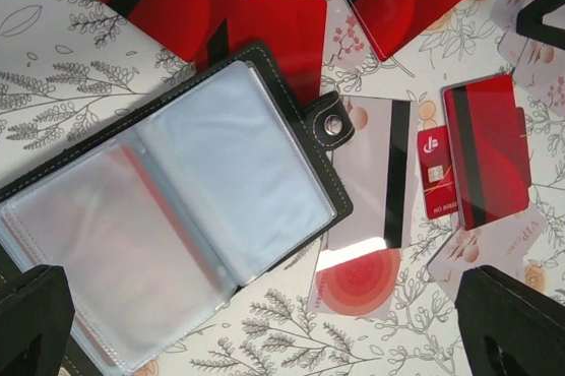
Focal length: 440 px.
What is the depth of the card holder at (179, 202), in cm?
21.1
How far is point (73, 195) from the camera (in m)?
0.184
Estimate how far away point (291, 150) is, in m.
0.220
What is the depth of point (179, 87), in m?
0.206
